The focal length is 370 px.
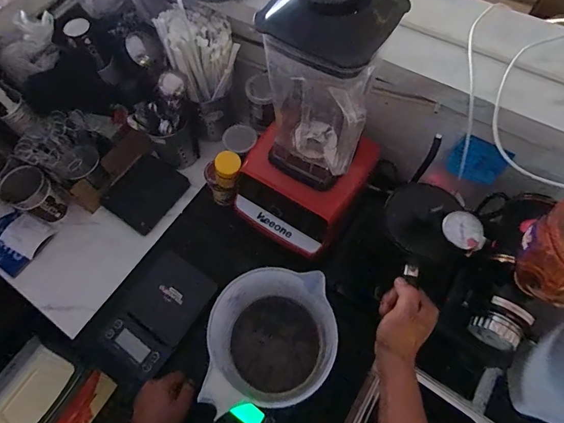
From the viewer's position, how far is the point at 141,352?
0.62 meters

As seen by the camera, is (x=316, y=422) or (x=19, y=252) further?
(x=19, y=252)

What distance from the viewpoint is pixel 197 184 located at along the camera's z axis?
0.77m

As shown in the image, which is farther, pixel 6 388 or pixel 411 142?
pixel 6 388

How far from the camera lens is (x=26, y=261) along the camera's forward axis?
70.0 centimetres

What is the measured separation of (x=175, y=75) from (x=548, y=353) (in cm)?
72.9

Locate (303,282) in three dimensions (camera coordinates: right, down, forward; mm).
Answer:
(25, 87, 469)

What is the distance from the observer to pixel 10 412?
3.000 feet

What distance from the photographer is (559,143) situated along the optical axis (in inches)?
20.37

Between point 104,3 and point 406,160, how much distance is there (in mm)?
632

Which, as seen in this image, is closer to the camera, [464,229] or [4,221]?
[464,229]

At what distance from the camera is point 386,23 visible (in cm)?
38.2

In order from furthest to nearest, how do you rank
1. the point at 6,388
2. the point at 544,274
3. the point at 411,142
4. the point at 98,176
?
the point at 6,388, the point at 98,176, the point at 411,142, the point at 544,274

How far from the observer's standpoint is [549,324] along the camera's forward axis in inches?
22.73

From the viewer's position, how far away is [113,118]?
70.3cm

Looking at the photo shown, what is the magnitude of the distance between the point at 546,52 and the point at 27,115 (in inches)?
34.00

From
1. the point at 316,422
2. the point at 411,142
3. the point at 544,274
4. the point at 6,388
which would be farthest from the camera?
the point at 6,388

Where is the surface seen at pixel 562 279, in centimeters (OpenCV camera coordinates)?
(29.6, 7.0, 41.2)

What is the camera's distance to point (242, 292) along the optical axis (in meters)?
0.50

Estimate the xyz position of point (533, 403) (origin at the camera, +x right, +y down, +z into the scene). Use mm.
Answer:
(362, 275, 575)

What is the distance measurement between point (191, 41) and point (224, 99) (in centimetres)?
15.7

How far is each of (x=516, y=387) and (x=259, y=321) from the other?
40.6 centimetres

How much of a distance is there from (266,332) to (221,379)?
128mm
